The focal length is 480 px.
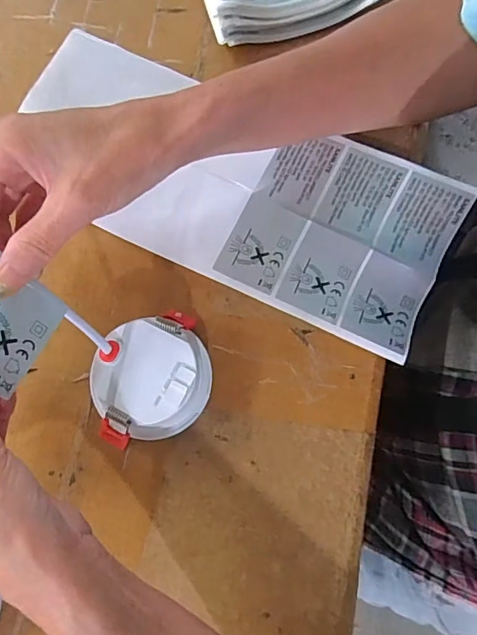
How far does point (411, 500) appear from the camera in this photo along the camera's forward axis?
1.307 ft

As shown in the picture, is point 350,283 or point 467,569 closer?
point 350,283

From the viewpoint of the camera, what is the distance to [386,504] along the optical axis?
40.8 centimetres

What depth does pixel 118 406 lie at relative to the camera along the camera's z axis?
26.0 cm

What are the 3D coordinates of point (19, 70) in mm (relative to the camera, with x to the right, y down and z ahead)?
(-162, -179, 327)

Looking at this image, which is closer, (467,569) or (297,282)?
(297,282)

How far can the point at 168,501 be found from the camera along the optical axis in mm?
278

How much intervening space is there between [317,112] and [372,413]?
0.178 meters

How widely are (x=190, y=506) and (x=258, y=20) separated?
0.325 metres

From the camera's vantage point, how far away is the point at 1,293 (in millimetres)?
216

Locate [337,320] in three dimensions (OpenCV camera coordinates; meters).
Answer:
(0.054, 0.002, 0.312)

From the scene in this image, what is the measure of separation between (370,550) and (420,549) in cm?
3.5

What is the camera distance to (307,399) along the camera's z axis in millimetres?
305

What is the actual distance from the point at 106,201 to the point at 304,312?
14.5 cm

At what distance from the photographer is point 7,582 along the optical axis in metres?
0.172

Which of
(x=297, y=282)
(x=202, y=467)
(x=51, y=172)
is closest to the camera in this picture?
(x=51, y=172)

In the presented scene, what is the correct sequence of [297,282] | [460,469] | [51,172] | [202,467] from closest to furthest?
[51,172], [202,467], [297,282], [460,469]

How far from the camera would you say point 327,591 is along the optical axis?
284 mm

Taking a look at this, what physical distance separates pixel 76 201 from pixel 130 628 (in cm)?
18.2

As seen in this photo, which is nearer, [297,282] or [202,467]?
[202,467]

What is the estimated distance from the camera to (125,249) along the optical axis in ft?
1.014

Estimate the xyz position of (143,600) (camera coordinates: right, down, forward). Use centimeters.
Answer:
(-4.5, 12.5, 20.7)

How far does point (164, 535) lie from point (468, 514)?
0.209 m
